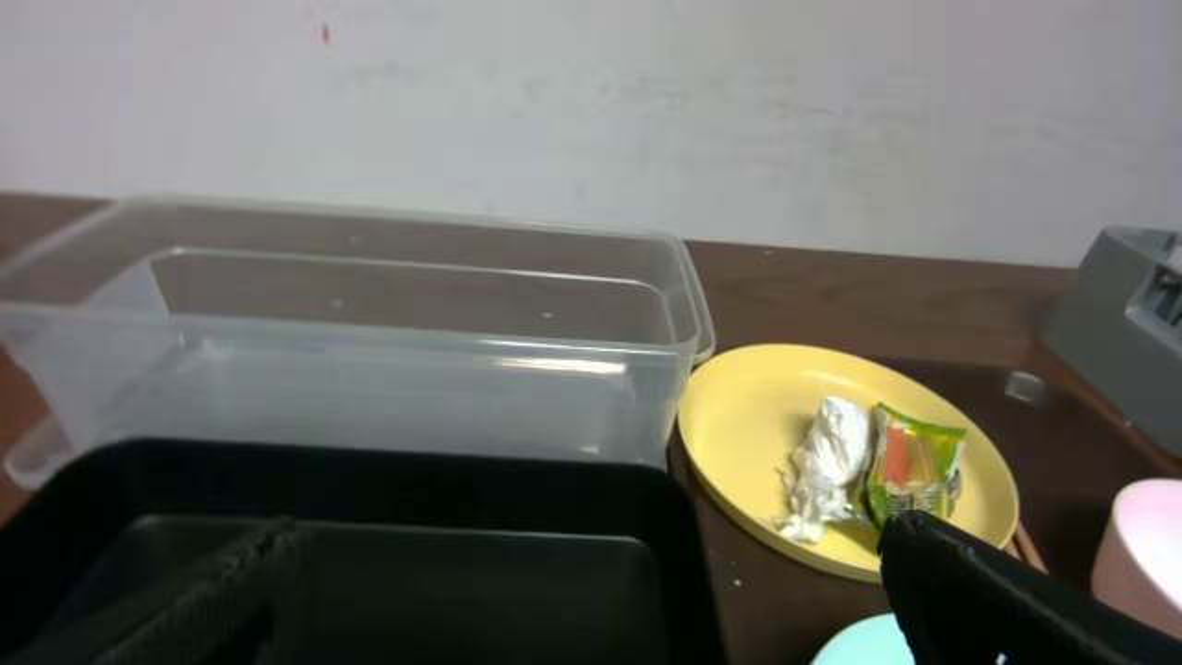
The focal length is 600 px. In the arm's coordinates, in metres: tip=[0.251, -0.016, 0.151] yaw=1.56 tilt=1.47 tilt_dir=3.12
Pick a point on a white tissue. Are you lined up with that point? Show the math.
White tissue: at (832, 453)
Spot straight below the gripper: below the image
Offset right in the image ≈ 0.142 m
Offset up in the image ≈ 0.178 m
Image right, in the arm's axes = (cos(yaw), sin(yaw)) = (cos(1.56), sin(1.56)) = (0.011, 1.000)
Image up, in the arm's axes = (-sin(yaw), cos(yaw)) = (-1.000, 0.011)
Move = offset right * image right + offset up * image up = 0.142 * (0.011, 1.000) + 0.178 * (-1.000, 0.011) = (-0.176, 0.144) m
Goal = tip + move = (0.251, -0.016) + (-0.176, 0.144) = (0.075, 0.128) m
Length of the move = sqrt((-0.176)^2 + 0.144^2) = 0.227 m
Lined up (within 0.02 m)? 0.227 >= 0.02, so no
